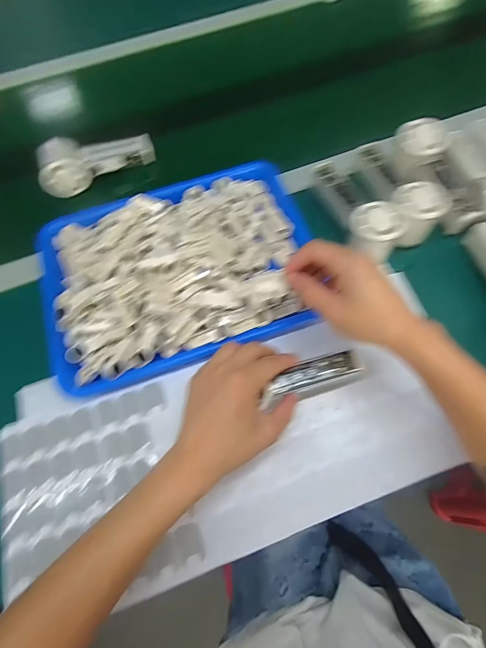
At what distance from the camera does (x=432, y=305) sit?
17.48 inches

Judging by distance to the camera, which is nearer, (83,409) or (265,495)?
(265,495)

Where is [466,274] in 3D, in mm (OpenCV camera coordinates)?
(284, -62, 415)

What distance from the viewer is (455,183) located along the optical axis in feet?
1.420

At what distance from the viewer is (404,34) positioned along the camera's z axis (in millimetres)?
840

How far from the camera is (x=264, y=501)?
0.325 meters

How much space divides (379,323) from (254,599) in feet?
1.218

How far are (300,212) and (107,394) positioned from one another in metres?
0.335

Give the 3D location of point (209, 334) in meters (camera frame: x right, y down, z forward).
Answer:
(-0.038, 0.012, 0.371)

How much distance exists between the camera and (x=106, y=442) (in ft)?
1.158

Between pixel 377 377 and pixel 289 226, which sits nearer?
pixel 377 377

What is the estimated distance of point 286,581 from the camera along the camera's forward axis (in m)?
0.389

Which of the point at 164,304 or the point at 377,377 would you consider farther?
the point at 164,304

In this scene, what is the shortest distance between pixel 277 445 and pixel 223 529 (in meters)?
0.095

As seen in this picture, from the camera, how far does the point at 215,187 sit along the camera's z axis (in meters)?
0.454

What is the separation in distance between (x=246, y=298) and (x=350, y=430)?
187 millimetres

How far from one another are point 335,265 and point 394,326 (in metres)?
0.071

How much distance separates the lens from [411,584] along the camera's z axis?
40.4 cm

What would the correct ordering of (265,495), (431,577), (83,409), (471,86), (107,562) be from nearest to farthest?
(107,562), (265,495), (83,409), (431,577), (471,86)

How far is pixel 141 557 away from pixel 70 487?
135 millimetres

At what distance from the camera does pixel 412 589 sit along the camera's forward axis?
0.392 metres

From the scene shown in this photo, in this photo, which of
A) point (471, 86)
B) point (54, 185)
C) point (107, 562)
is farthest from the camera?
point (471, 86)

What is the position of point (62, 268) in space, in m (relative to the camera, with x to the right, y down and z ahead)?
(-0.242, -0.074, 0.437)
